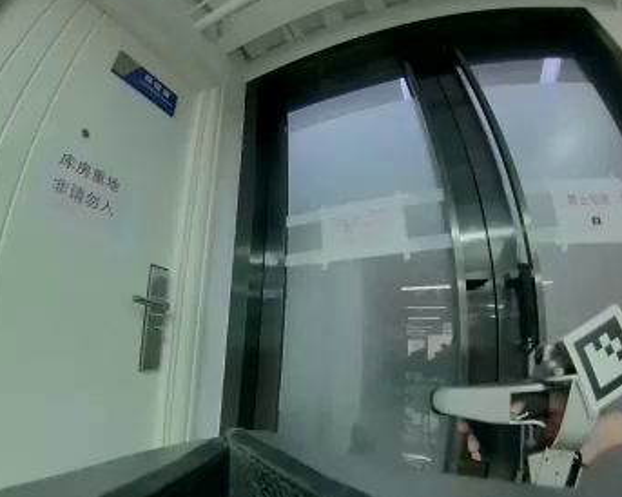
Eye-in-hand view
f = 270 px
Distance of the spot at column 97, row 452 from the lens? ~427 mm
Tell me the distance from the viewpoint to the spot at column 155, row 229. ~791 mm
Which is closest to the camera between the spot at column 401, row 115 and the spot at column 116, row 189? the spot at column 116, row 189
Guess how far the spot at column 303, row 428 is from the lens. ~920 mm
